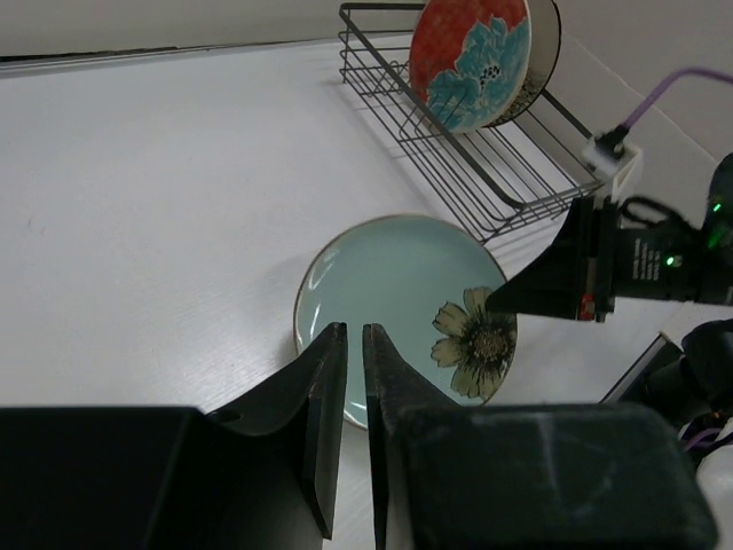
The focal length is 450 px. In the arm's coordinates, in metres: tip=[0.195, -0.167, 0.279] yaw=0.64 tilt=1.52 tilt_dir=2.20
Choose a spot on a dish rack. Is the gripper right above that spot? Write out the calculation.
Dish rack: at (495, 191)
Where the gripper would land: (265, 492)
Offset right in the image ≈ 0.204 m
Offset up in the image ≈ 0.302 m
Image right, in the arm's axes = (cos(yaw), sin(yaw)) = (cos(0.64), sin(0.64)) = (0.802, 0.597)
Image up, in the arm's axes = (-sin(yaw), cos(yaw)) = (-0.597, 0.802)
Move = offset right * image right + offset up * image up = 0.204 * (0.802, 0.597) + 0.302 * (-0.597, 0.802) = (-0.017, 0.364) m
Target = tip + move = (0.195, -0.167) + (-0.017, 0.364) = (0.178, 0.197) m
Distance to move = sqrt((-0.017)^2 + 0.364^2) = 0.364 m
Lined up (within 0.02 m)? 0.364 >= 0.02, so no
